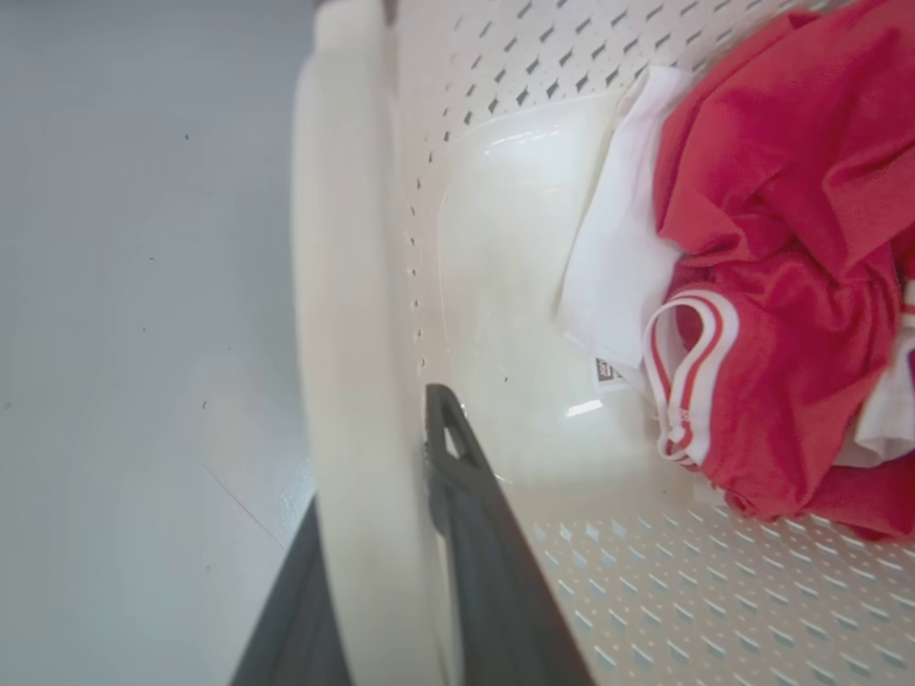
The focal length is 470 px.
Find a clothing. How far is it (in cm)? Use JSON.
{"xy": [621, 260], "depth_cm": 19.5}
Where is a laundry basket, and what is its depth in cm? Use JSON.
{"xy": [457, 106], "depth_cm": 16.7}
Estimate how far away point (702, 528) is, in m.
0.20
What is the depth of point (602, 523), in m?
0.20
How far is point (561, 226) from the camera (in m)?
0.20
